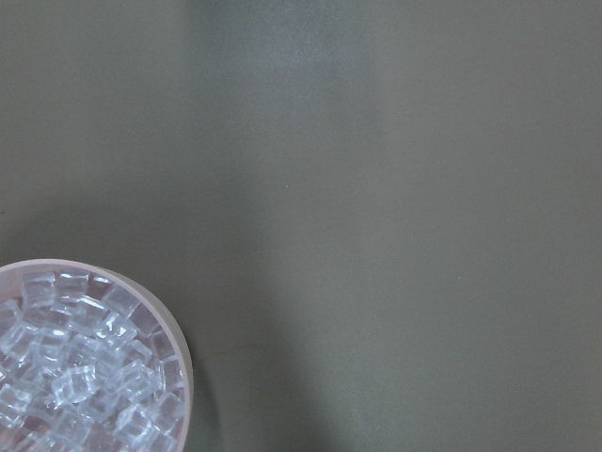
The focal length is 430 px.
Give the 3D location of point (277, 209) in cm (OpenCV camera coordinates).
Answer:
(-2.3, -1.4, 39.4)

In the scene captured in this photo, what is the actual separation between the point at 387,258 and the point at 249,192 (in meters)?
0.14

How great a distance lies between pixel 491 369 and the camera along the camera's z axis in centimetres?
38.9

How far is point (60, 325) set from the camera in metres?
0.34

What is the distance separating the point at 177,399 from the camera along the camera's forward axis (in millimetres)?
338

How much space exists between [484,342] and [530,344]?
0.04 metres

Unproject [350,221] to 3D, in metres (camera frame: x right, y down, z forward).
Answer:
(0.044, -0.003, 0.393)

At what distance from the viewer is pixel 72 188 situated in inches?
15.70

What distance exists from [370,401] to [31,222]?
35.0cm

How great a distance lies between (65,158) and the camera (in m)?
0.40

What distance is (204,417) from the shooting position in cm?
39.5

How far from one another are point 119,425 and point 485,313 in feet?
1.05

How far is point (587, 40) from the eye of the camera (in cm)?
38.8

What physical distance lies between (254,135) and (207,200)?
0.239 ft

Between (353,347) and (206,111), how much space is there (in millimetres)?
251

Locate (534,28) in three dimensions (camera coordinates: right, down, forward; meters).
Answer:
(0.209, -0.176, 0.389)

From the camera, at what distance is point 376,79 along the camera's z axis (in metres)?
0.39

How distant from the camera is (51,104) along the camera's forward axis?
400 mm
